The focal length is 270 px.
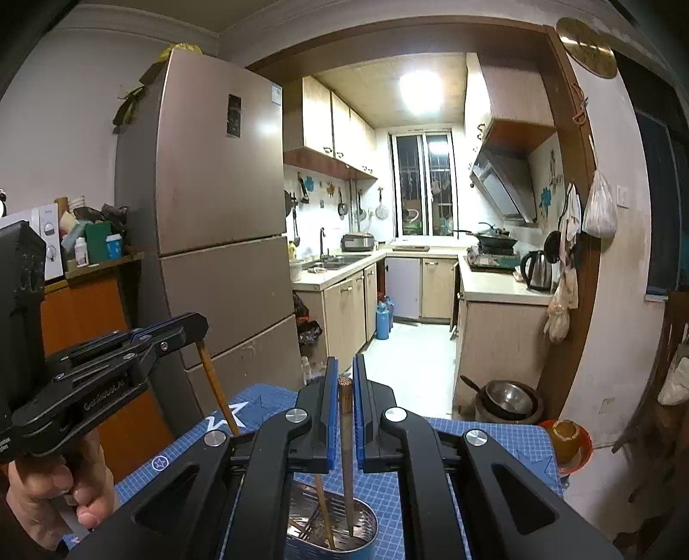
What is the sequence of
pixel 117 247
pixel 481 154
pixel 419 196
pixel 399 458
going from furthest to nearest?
pixel 419 196 > pixel 481 154 > pixel 117 247 > pixel 399 458

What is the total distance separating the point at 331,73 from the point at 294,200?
1.13 meters

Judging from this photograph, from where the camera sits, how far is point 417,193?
2998mm

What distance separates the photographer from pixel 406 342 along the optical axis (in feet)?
8.08

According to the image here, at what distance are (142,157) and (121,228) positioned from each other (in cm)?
27.2

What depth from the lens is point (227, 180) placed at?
0.75 metres

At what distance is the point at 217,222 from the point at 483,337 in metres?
1.29

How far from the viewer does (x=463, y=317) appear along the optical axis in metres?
1.37

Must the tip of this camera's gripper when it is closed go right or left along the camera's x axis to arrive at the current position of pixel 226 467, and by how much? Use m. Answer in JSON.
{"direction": "left", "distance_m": 0.033}

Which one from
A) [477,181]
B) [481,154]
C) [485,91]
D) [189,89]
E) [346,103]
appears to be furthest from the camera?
[477,181]

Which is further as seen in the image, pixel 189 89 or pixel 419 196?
pixel 419 196

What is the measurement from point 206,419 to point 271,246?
673 mm

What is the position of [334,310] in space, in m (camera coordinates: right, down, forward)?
(-0.056, 0.110, 1.702)

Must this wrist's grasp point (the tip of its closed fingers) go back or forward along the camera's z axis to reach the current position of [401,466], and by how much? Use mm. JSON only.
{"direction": "back", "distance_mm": 66}

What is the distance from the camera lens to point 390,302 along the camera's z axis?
279.3cm

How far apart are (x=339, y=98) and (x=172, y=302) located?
2.24m

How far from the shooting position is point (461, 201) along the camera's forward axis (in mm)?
2758

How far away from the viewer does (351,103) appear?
2066 millimetres

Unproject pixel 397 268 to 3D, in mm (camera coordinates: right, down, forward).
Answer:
(572, -264, 2768)

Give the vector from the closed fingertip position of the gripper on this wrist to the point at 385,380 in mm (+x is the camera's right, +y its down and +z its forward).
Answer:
(308, 606, 1757)

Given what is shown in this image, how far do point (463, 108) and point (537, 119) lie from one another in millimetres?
1555

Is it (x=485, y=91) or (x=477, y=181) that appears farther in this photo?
(x=477, y=181)

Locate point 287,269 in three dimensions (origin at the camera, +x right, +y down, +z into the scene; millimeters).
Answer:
(-233, -101, 1095)

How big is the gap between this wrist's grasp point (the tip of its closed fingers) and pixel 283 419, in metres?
0.06

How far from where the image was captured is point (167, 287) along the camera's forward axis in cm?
61.9

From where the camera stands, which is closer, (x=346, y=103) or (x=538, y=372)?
(x=538, y=372)

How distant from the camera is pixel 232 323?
84.0 cm
